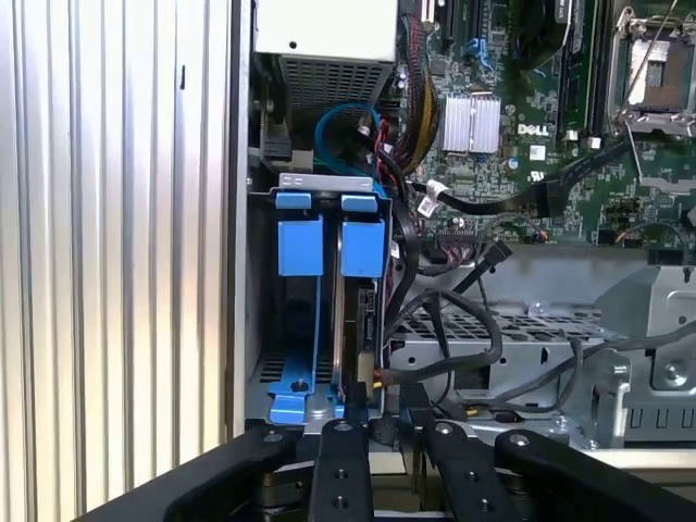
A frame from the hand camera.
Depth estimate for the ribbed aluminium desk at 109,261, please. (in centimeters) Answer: 34.5 centimeters
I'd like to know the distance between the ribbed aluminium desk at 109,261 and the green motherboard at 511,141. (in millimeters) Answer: 338 millimeters
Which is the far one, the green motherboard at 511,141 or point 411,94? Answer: the green motherboard at 511,141
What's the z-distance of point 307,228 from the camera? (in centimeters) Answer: 20.2 centimeters
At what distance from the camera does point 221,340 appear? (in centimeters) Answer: 36.0 centimeters
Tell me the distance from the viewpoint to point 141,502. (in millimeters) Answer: 82 millimeters
